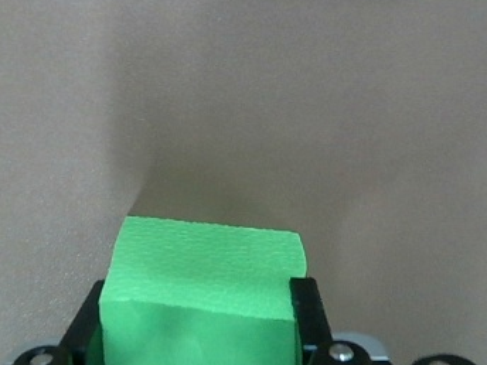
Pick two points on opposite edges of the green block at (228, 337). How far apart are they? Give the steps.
Physical span ≈ 4.5 cm
Opposite edges: (104, 328), (296, 342)
Span in the image = sqrt((296 - 104)^2 + (342 - 328)^2) = 193 px
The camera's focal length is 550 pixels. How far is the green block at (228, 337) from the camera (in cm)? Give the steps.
Depth = focal length * physical span / span in the image = 550 * 4.5 / 193 = 12.8 cm
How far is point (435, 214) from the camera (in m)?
0.19
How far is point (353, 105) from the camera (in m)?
0.18
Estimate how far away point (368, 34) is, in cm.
18.1
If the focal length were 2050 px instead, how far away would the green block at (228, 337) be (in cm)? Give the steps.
Depth = focal length * physical span / span in the image = 2050 * 4.5 / 193 = 47.8 cm
